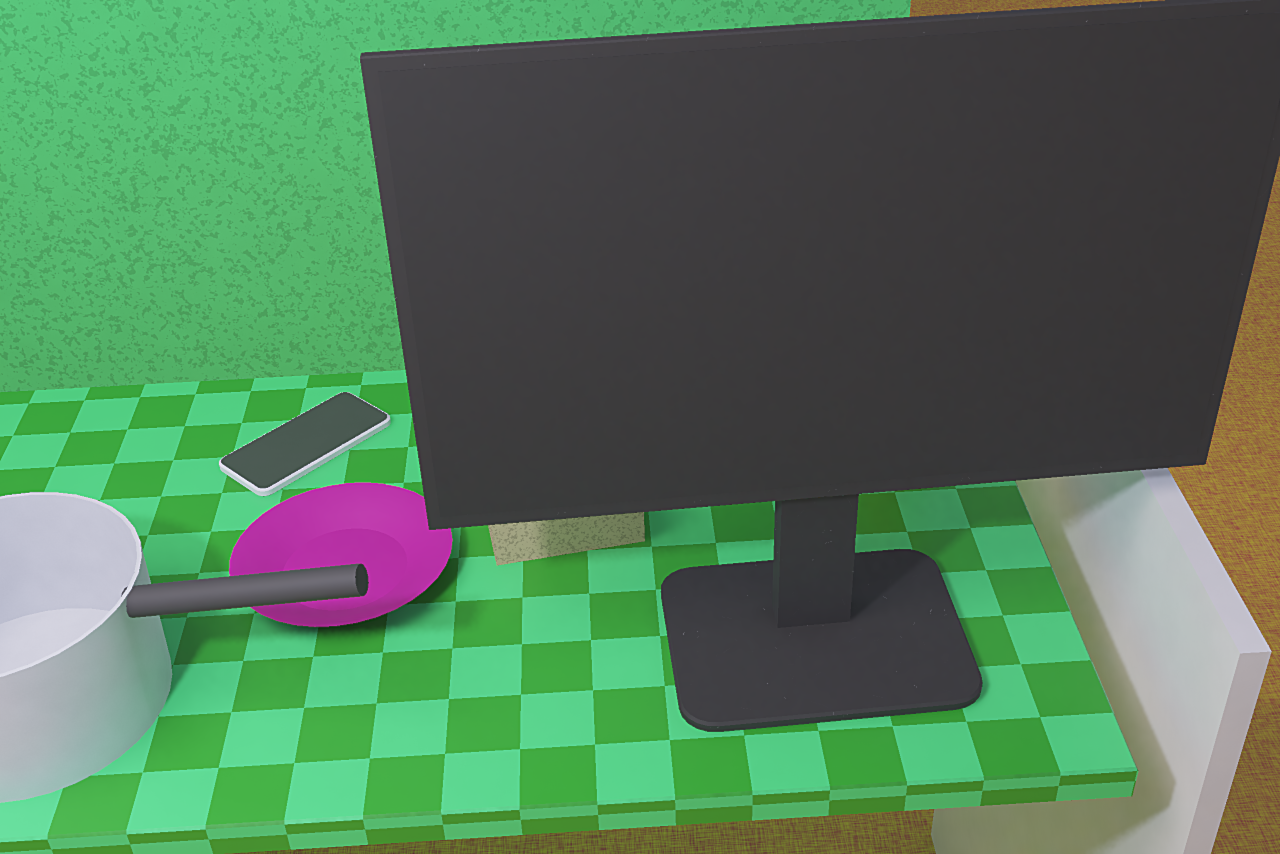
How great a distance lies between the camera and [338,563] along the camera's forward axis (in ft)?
3.937

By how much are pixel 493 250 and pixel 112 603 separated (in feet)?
1.572

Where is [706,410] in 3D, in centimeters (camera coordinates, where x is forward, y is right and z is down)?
(98.0, 4.4, -1.1)

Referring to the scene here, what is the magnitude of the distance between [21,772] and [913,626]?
63.7cm

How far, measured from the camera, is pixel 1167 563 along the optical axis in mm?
1046

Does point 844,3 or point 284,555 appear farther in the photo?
point 844,3

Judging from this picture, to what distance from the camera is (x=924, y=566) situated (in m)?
1.166

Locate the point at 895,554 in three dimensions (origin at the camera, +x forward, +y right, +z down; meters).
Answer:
(1.179, 0.203, 0.101)

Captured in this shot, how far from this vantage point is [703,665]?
1.085 metres

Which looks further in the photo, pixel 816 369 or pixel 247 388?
pixel 247 388

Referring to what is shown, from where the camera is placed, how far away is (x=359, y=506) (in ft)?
4.085

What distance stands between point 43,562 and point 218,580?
0.221m

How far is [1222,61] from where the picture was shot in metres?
0.870

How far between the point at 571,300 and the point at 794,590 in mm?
307

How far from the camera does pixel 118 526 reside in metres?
1.089

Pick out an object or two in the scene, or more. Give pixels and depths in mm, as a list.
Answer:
- plate [346,537]: 1226 mm

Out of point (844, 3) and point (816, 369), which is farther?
point (844, 3)

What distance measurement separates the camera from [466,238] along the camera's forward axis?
2.919 feet
